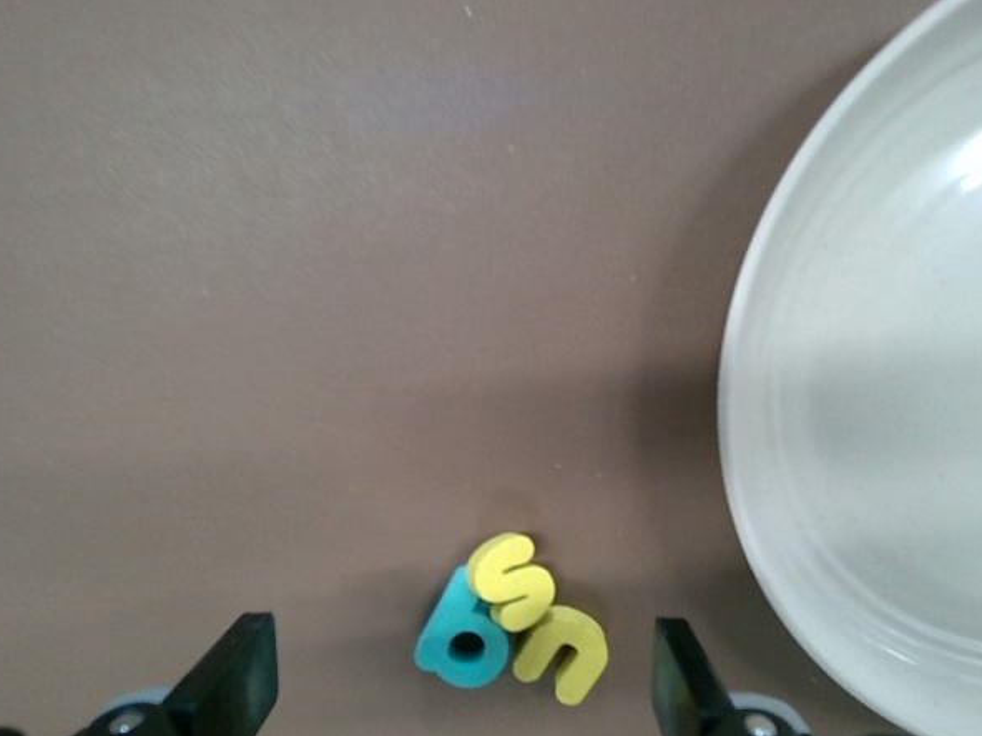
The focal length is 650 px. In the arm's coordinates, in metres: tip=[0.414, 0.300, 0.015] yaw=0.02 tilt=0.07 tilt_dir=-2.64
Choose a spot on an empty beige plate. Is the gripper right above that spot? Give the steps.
Empty beige plate: pixel (873, 381)
Going straight down, the gripper lands at: (476, 606)
Gap right in the image ≈ 0.104 m
Gap up in the image ≈ 0.062 m
Image right, in the arm's axes = (cos(yaw), sin(yaw)) = (cos(0.02), sin(0.02)) = (1.000, 0.020)
Image up, in the arm's axes = (-sin(yaw), cos(yaw)) = (-0.020, 1.000)
Move = gap right × image right + gap up × image up = 0.104 × (1.000, 0.020) + 0.062 × (-0.020, 1.000) = (0.103, 0.064) m
Target = tip + move = (0.414, 0.300) + (0.103, 0.064) = (0.517, 0.364) m
Length of the move = √(0.103² + 0.064²) = 0.121 m
Lined up (within 0.02 m)? 0.121 ≥ 0.02, so no
